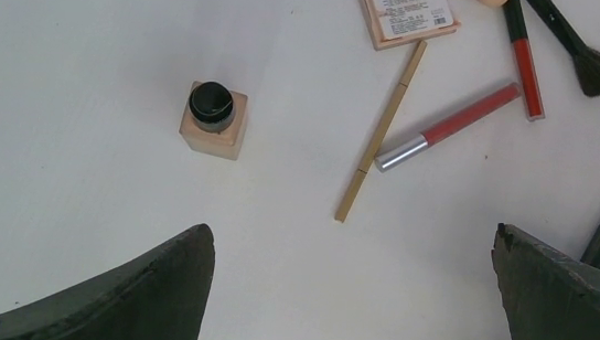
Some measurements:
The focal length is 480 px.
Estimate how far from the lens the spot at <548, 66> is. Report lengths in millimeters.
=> 373 millimeters
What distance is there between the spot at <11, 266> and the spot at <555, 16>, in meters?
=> 0.43 meters
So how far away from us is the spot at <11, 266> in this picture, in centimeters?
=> 32 centimeters
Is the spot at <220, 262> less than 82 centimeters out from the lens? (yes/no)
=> Yes
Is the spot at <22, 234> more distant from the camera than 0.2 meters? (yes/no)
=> Yes
